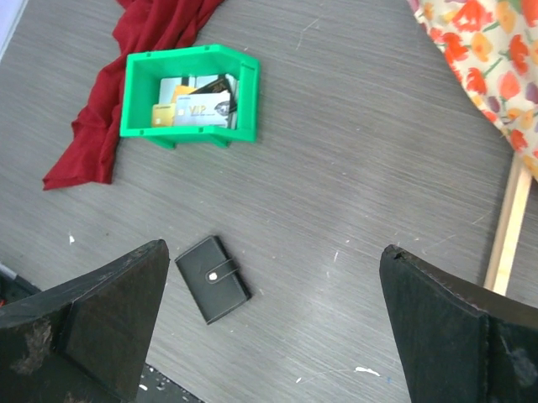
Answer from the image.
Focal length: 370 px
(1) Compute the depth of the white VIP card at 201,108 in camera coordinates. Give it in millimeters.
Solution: 533 mm.
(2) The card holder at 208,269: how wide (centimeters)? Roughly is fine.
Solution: Maybe 8 cm.
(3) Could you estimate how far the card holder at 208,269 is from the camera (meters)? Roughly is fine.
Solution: About 0.50 m from the camera.
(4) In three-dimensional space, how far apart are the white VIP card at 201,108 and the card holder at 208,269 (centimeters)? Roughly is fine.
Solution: roughly 23 cm
